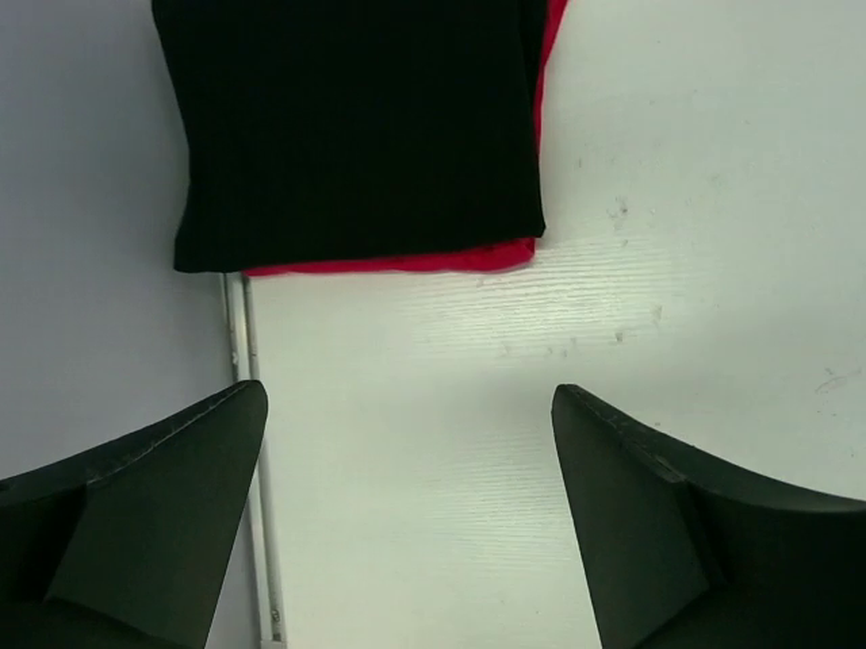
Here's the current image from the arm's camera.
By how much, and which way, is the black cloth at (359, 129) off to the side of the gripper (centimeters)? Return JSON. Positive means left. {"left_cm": 4.3}
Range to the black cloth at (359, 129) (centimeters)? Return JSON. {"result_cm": 36.6}
